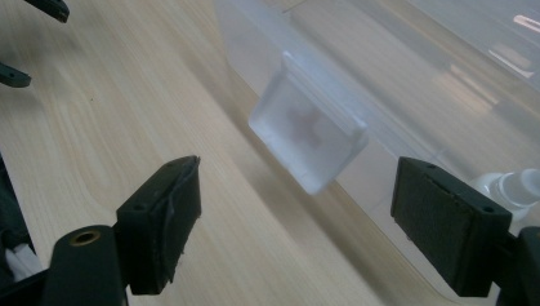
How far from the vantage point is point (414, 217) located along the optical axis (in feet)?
0.29

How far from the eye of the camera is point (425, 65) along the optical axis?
0.28 meters

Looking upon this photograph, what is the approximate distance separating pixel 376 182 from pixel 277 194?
7.5 centimetres

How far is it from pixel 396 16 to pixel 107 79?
0.31 meters

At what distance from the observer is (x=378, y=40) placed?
0.29 metres

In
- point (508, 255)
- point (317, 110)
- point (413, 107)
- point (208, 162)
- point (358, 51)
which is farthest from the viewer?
point (358, 51)

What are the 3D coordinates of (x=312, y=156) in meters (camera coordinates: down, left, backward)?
(0.002, -0.025, -0.167)

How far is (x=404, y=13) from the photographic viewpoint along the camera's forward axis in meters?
0.31

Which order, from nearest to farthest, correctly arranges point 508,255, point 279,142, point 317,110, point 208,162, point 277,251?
point 508,255 < point 317,110 < point 279,142 < point 277,251 < point 208,162

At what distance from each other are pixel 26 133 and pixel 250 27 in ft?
0.72

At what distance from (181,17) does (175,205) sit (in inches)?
11.55

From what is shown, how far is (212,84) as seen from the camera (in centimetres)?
26.9

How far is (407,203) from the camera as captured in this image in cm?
9.1

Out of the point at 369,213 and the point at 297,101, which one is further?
the point at 369,213

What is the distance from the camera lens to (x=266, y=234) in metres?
0.21

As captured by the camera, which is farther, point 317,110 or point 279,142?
point 279,142

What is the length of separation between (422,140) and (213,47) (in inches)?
8.65

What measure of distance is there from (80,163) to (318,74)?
20.9 centimetres

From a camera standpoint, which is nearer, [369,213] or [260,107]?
[260,107]

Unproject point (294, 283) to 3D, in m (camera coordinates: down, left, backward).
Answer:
(0.090, -0.017, -0.193)

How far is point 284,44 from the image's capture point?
170 millimetres

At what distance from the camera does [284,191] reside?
222 millimetres

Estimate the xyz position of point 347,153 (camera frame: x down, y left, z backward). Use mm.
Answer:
(0, -40, -145)
